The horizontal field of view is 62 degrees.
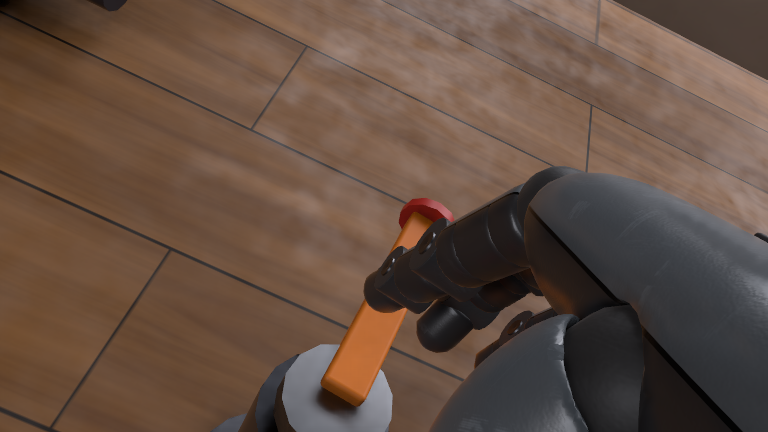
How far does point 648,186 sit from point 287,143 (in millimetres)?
422

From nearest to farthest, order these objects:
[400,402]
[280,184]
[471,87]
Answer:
[400,402] < [280,184] < [471,87]

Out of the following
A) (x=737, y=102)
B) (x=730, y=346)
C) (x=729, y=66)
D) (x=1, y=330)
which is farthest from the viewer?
(x=729, y=66)

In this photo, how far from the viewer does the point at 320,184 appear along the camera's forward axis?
49.9cm

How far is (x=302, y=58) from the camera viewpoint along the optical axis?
0.58 meters

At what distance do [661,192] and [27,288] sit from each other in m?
0.37

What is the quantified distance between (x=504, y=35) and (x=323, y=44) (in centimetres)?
23.6

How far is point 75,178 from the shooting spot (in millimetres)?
427

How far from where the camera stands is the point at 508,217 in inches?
5.59

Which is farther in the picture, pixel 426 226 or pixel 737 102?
pixel 737 102

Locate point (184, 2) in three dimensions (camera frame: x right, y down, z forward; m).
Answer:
(-0.178, -0.191, 0.572)

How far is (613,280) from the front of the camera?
0.09 meters

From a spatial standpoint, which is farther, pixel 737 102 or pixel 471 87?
pixel 737 102

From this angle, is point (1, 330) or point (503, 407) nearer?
point (503, 407)

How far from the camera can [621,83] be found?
0.76m

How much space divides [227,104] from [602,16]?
0.56 m

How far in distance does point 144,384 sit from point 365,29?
1.363 feet

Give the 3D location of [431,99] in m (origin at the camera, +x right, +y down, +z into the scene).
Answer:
(0.045, -0.112, 0.613)

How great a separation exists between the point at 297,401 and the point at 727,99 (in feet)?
2.61

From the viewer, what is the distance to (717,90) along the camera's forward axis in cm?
83.6

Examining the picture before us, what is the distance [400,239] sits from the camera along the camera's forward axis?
0.955ft

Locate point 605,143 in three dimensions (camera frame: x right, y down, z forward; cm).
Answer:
(23.3, -7.6, 67.1)

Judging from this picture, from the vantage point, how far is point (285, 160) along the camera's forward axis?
501 millimetres
